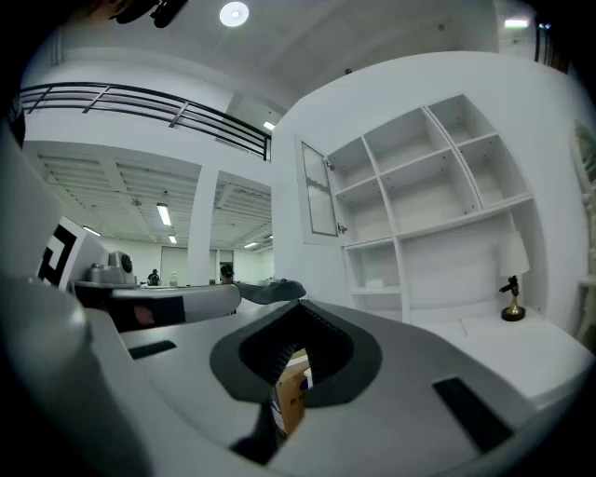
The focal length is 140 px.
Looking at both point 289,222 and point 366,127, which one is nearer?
point 366,127

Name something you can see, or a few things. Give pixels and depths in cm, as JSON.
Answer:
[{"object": "pack", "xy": [377, 280], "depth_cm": 66.1}]

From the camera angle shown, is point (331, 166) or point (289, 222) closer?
point (331, 166)

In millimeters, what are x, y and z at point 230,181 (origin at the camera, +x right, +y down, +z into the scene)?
(-981, -779, 1807)

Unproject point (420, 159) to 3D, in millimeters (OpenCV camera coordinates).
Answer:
(567, -358, 491)

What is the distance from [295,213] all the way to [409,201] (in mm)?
1054

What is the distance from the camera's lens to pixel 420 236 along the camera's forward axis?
66.0 centimetres

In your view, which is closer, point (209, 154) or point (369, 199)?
point (369, 199)

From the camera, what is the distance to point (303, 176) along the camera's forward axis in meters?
0.658

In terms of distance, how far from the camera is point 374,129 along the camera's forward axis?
657 mm

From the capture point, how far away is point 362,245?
684 millimetres

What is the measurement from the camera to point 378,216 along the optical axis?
852 millimetres

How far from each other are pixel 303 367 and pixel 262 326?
71.9 centimetres

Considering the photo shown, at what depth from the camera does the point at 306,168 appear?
0.698 metres

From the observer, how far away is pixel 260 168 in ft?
6.604

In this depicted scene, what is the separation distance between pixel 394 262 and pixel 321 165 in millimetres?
747

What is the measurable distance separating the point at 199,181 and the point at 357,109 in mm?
1765

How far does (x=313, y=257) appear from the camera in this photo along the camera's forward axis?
4.160 ft
